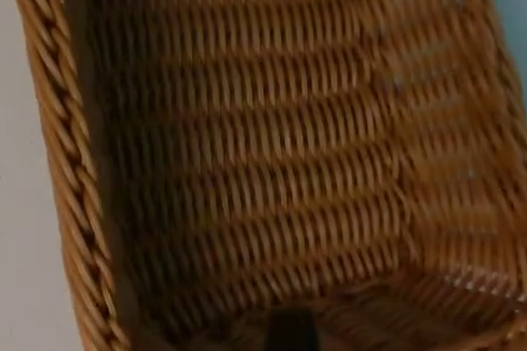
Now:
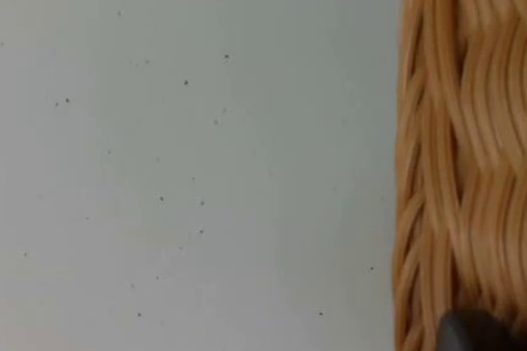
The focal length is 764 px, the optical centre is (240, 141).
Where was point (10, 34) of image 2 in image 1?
out of view
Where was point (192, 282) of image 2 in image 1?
out of view
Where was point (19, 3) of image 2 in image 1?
out of view
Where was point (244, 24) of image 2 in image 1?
out of view
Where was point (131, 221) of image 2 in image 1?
out of view
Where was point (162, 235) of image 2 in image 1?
out of view
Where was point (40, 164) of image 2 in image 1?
out of view
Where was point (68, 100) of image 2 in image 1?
out of view
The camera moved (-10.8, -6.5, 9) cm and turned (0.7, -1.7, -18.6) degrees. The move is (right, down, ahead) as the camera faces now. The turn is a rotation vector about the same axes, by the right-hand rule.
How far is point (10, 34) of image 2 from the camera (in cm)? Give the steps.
Match in image 1: out of view, so can't triangulate
Depth by eye ~ 19.7 cm
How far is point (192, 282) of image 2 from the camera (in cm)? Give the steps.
Match in image 1: out of view, so can't triangulate
Depth by eye ~ 21.0 cm
